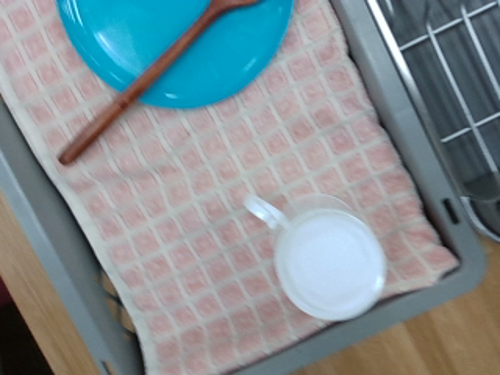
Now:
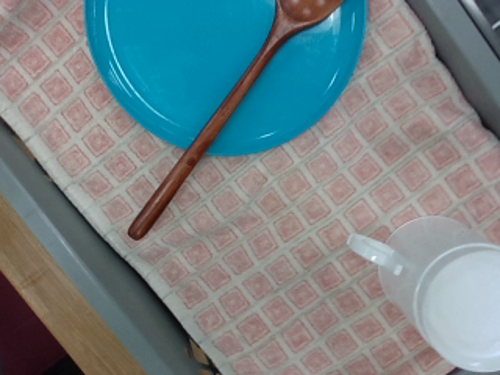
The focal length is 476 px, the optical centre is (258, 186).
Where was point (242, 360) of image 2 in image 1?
[143, 293]
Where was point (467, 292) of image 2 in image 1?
[319, 249]
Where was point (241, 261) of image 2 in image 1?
[157, 206]
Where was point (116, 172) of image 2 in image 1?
[60, 104]
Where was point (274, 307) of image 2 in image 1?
[178, 251]
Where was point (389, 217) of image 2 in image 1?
[288, 189]
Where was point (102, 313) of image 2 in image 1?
[23, 225]
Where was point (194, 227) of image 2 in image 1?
[119, 166]
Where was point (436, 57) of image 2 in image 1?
[348, 55]
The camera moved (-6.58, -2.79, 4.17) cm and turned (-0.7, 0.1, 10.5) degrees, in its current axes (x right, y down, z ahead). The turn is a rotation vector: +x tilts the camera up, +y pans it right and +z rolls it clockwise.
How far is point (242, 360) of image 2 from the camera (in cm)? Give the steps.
Same point in image 1: (143, 293)
Lens distortion: small
With the camera's turn undone = (143, 293) rotated by (0.7, -0.1, -10.5) degrees = (163, 306)
Shift in x = 163 - 242 = -79 px
Pixels from centre = 163 - 258 = -95 px
Depth = (focal length * move right - pixels from centre * move ahead) / shift = (476 * (-6.58) - (-95) * 4.17) / (-79) = (-3132.08 - (-396.15)) / (-79) = -2735.93 / (-79) = 34.6 cm
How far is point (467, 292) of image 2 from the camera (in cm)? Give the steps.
Same point in image 1: (319, 249)
Lens distortion: small
With the camera's turn undone = (319, 249) rotated by (0.7, -0.1, -10.5) degrees = (328, 231)
Shift in x = 328 - 467 = -139 px
Pixels from centre = 328 - 258 = 70 px
Depth = (focal length * move right - pixels from centre * move ahead) / shift = (476 * (-6.58) - 70 * 4.17) / (-139) = (-3132.08 - 291.9) / (-139) = -3423.98 / (-139) = 24.6 cm
